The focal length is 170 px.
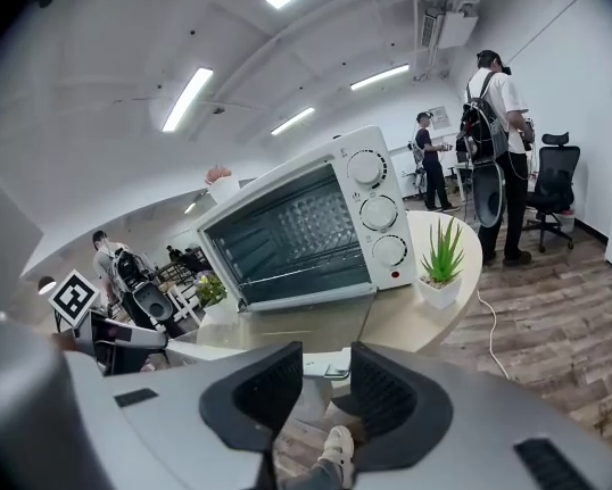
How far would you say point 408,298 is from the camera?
0.252m

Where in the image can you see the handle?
(325, 366)

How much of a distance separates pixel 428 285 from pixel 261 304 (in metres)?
0.356

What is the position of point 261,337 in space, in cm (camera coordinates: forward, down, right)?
(32.8, 19.0, -9.7)

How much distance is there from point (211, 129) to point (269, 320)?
458.0 cm

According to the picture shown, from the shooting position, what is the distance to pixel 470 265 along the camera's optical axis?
0.788 feet

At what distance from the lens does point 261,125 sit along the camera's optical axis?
408.0 centimetres

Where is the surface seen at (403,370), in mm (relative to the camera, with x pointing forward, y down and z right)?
(58, 56, 43)

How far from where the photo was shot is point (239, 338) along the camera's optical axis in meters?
0.354

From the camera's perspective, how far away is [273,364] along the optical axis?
0.076m

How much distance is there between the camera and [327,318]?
301mm

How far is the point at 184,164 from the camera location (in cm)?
320.5

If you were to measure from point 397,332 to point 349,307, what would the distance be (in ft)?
0.364

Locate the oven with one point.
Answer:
(298, 226)

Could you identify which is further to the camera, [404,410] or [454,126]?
[454,126]

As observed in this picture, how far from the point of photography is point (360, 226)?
0.822 feet

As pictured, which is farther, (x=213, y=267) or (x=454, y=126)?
(x=454, y=126)

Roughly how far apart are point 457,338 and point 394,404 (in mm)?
1172
